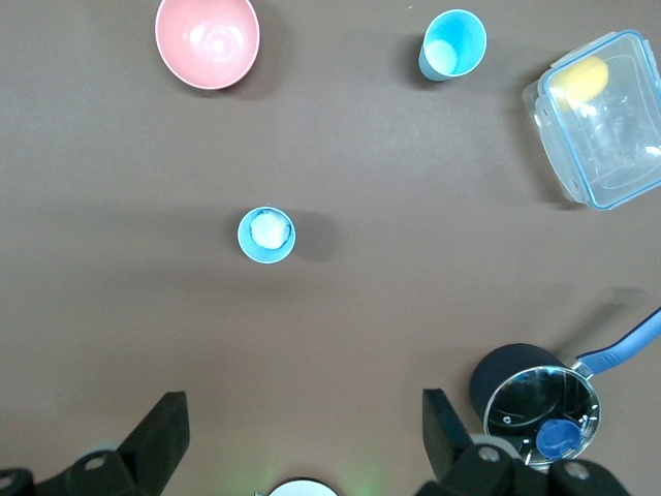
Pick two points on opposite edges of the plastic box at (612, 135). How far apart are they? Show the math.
Physical span ≈ 20.8 cm
Edge pixels: (576, 50), (638, 194)
Apparent span = √((638 − 576)² + (194 − 50)²) = 157 px
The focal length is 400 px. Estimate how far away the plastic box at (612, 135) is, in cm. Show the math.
Depth = focal length × physical span ÷ apparent span = 400 × 20.8 ÷ 157 = 53.0 cm
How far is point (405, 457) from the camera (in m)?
0.700
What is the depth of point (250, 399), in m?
0.676
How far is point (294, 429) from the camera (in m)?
0.689
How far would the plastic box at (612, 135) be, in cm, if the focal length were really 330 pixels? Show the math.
Depth = focal length × physical span ÷ apparent span = 330 × 20.8 ÷ 157 = 43.7 cm
